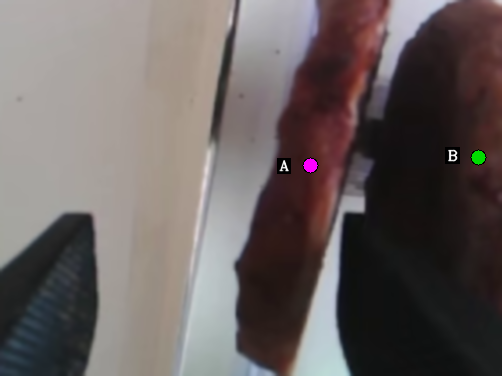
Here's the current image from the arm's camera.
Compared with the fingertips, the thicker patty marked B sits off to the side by 1.7 inches to the right.
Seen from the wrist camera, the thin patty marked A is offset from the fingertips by 0.6 inches to the right.
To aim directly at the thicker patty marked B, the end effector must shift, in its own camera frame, up.
